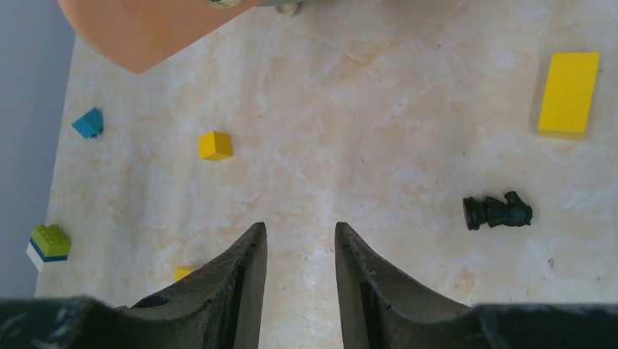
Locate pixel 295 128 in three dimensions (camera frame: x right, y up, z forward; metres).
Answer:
(-0.014, 0.046, 0.365)

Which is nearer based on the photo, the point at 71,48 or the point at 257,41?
the point at 257,41

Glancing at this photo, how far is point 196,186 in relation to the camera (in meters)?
0.433

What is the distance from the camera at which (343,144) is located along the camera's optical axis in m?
0.334

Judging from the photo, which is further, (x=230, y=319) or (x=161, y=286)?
(x=161, y=286)

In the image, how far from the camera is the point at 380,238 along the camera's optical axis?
1.000ft

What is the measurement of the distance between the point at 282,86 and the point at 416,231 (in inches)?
7.81

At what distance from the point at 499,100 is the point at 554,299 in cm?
14.2

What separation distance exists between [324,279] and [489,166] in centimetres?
16.8

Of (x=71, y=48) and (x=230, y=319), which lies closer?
(x=230, y=319)

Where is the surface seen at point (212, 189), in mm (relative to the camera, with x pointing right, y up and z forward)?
(-111, -17, 419)

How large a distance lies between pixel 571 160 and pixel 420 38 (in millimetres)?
148

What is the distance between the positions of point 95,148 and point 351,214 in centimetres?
45.0

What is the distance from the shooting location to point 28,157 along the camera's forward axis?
2.136 ft

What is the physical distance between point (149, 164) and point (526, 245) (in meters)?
0.439

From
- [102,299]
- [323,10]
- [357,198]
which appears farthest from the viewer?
[102,299]

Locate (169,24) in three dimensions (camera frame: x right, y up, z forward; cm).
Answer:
(-7.1, 7.6, 18.7)

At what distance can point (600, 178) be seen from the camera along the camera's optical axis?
23.0 cm

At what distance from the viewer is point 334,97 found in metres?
0.343

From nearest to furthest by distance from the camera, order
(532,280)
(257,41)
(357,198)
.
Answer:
1. (532,280)
2. (357,198)
3. (257,41)

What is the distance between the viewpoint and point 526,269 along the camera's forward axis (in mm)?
246

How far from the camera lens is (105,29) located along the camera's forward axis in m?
0.179

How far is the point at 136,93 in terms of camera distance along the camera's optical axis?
0.522 meters
